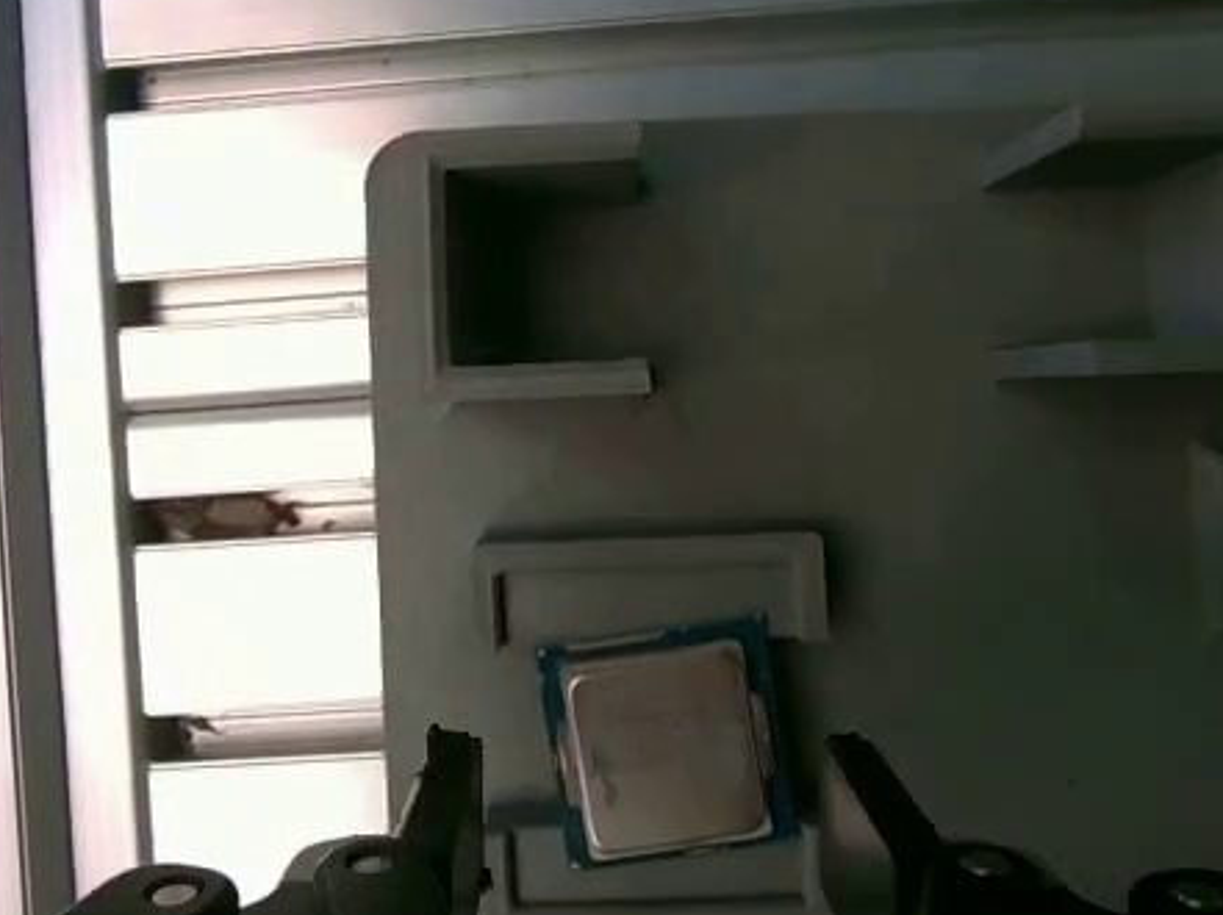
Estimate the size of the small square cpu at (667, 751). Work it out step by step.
True span ≈ 3.5 cm
Edge pixels: (650, 633), (683, 853)
Apparent span = sqrt((683 - 650)^2 + (853 - 633)^2) = 222 px
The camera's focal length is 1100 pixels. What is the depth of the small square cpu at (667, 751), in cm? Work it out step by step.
Depth = focal length * true span / apparent span = 1100 * 3.5 / 222 = 17.3 cm
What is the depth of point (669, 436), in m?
0.190
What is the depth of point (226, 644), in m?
0.199
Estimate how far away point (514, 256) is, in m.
0.190
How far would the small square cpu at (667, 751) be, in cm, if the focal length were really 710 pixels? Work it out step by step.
Depth = focal length * true span / apparent span = 710 * 3.5 / 222 = 11.2 cm
